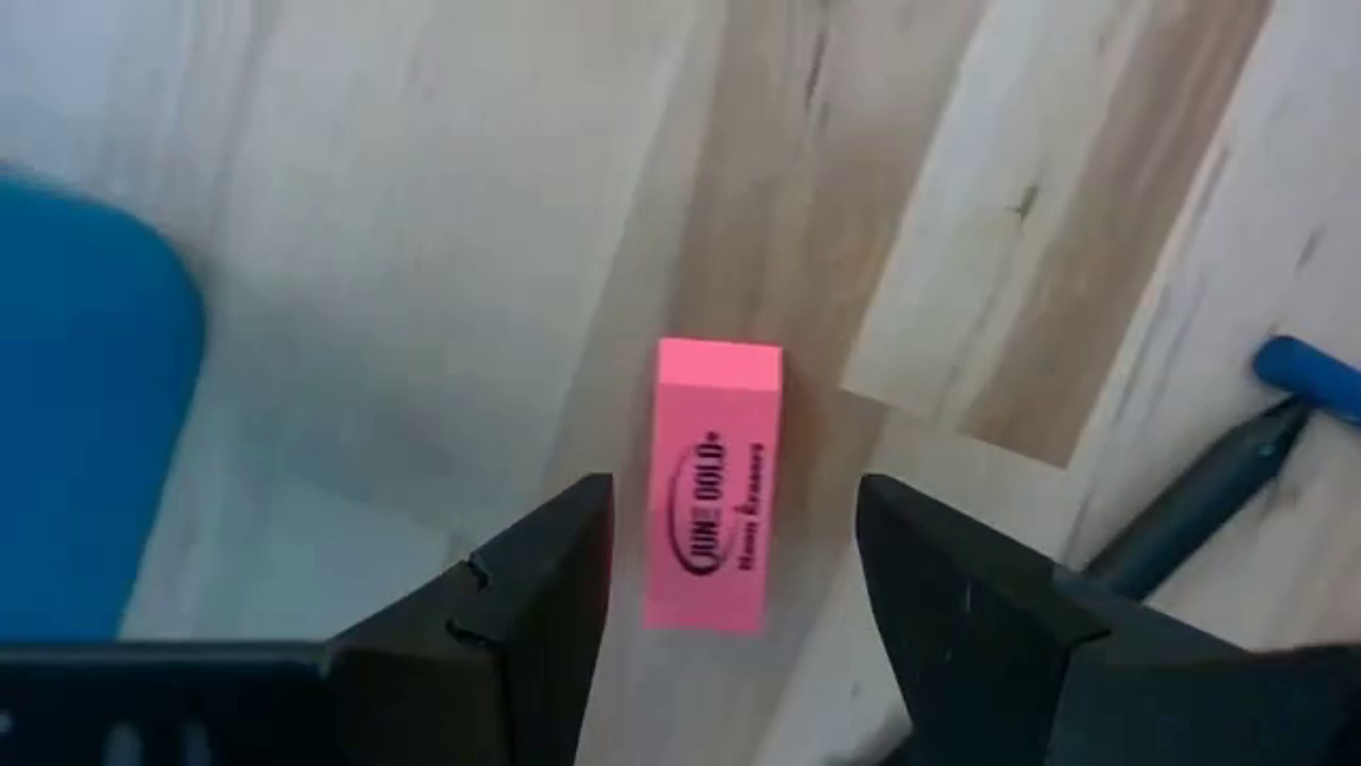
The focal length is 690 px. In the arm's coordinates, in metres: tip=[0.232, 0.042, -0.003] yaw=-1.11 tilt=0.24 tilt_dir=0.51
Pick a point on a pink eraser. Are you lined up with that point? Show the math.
Pink eraser: at (717, 488)
Going straight down, the gripper lands at: (746, 501)
Gap right in the image ~ -0.004 m
Gap up in the image ~ 0.002 m
Image right, in the arm's axes = (cos(yaw), sin(yaw)) = (cos(-1.11), sin(-1.11)) = (0.445, -0.896)
Image up, in the arm's axes = (-sin(yaw), cos(yaw)) = (0.896, 0.445)
Move = gap right * image right + gap up * image up = -0.004 * (0.445, -0.896) + 0.002 * (0.896, 0.445) = (0.000, 0.004) m
Target = tip + move = (0.232, 0.042) + (0.000, 0.004) = (0.232, 0.046) m
Length of the move = sqrt(0.000**2 + 0.004**2) = 0.004 m
Lined up (within 0.02 m)? 0.004 < 0.02, so yes
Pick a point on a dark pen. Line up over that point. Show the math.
Dark pen: at (1202, 494)
Going straight down, the gripper lands at: (746, 501)
Gap right in the image ~ 0.079 m
Gap up in the image ~ 0.000 m
Image right, in the arm's axes = (cos(yaw), sin(yaw)) = (cos(-1.11), sin(-1.11)) = (0.445, -0.896)
Image up, in the arm's axes = (-sin(yaw), cos(yaw)) = (0.896, 0.445)
Move = gap right * image right + gap up * image up = 0.079 * (0.445, -0.896) + 0.000 * (0.896, 0.445) = (0.035, -0.071) m
Target = tip + move = (0.232, 0.042) + (0.035, -0.071) = (0.267, -0.029) m
Length of the move = sqrt(0.035**2 + (-0.071)**2) = 0.079 m
Lined up to begin with (within 0.02 m)? 0.079 >= 0.02, so no
